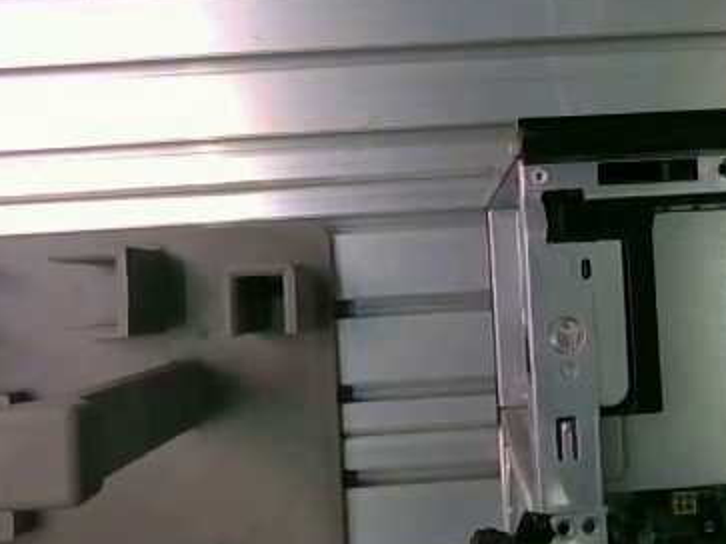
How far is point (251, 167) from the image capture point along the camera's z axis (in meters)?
0.386

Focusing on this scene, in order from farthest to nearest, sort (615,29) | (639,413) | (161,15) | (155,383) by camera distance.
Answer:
1. (161,15)
2. (615,29)
3. (155,383)
4. (639,413)

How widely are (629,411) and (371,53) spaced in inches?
9.38

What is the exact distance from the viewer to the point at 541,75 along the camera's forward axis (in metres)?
0.371

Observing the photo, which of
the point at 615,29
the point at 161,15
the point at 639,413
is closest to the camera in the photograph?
the point at 639,413

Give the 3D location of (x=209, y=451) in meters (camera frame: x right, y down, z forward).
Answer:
(-0.070, 0.083, 0.380)

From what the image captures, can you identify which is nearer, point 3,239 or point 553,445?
point 553,445

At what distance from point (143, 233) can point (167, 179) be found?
0.092ft

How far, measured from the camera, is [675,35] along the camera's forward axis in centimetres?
36.5

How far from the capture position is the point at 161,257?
381 mm

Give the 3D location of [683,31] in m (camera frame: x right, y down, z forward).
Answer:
(0.154, -0.117, 0.364)

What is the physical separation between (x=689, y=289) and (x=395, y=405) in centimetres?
19.1

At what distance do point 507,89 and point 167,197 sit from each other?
170 millimetres

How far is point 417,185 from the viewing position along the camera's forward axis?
1.237 feet

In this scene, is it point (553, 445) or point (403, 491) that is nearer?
point (553, 445)

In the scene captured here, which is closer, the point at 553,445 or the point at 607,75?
the point at 553,445

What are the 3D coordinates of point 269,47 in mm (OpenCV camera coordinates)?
(-44, -108, 386)

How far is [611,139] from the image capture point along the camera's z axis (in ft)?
0.658

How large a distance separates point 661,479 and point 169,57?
29.8 centimetres

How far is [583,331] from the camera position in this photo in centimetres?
20.0

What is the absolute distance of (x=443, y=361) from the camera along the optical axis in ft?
1.228

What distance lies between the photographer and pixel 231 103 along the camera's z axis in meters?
0.388

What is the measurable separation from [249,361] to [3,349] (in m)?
0.115
